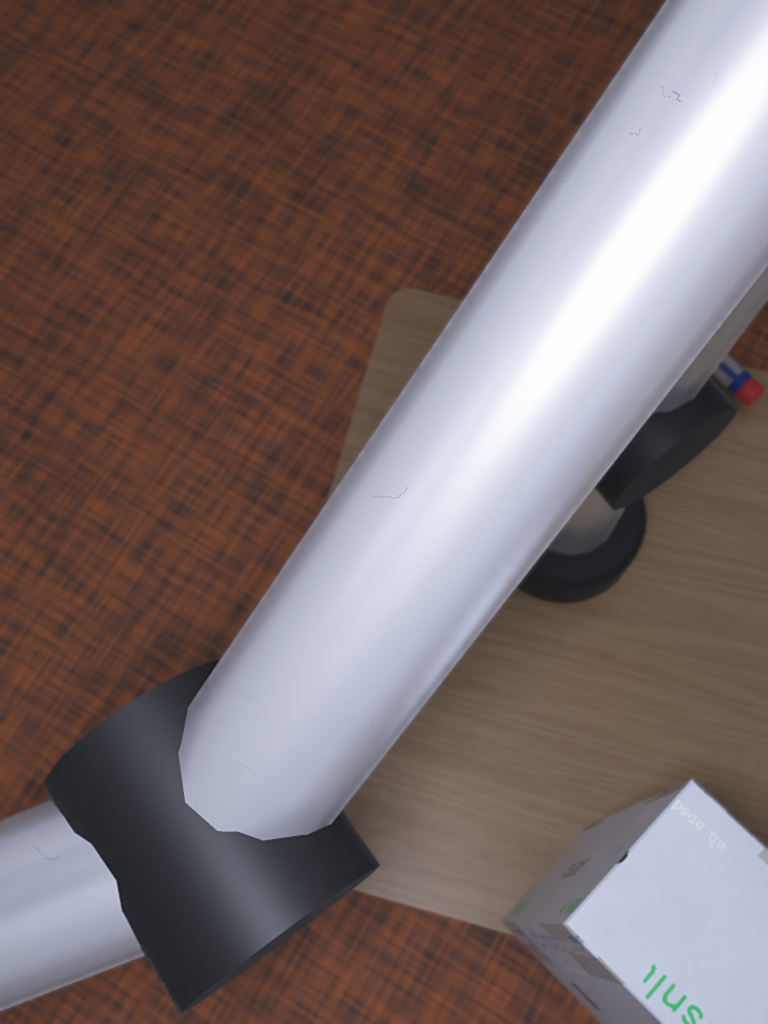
[request] Judge whether point x=673, y=436 lies more than 90 centimetres away from the camera. Reply YES or NO.
[reply] NO
[request] From the camera, how far is point x=558, y=372? A rough figure will do. Say it as you would aloud.
[reply] twenty-two centimetres
[request] Depth to point x=609, y=580, please. A rough figure will do. Say it as you would aloud.
[reply] fifty-seven centimetres
[request] What's the depth of point x=701, y=477 in this frame? A rough figure will do. Say it as you would aloud.
[reply] sixty-two centimetres
[request] Camera distance of point x=375, y=816? A rough figure will do. Say it as you would aloud.
[reply] fifty-six centimetres
[request] Estimate, in the real 3D scene, the distance from point x=673, y=436 to point x=701, y=477. A rough figure will do. Say it as you would aloud.
[reply] twenty-two centimetres
